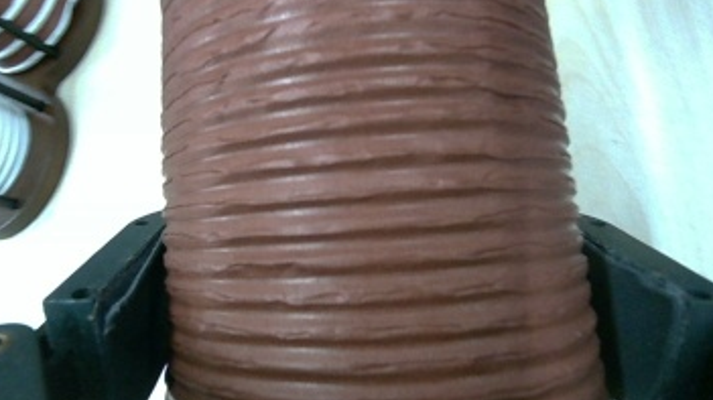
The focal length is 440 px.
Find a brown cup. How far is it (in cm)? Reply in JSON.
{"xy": [368, 208], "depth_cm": 5.4}
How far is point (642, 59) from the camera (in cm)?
16.4
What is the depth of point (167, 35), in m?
0.074
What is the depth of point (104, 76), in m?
0.282
